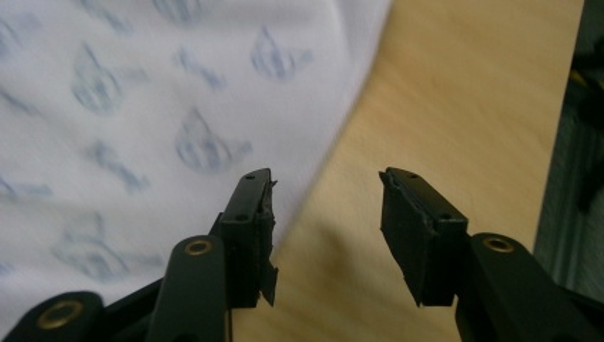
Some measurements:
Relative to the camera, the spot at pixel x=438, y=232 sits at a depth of 2.7 in.
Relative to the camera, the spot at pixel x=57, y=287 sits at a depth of 4.0 in.
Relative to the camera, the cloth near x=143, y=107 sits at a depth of 5.4 in.
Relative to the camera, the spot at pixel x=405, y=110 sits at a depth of 6.3 in.
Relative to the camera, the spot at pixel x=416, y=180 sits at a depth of 3.5 in.
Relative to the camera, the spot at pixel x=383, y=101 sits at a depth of 6.3 in.
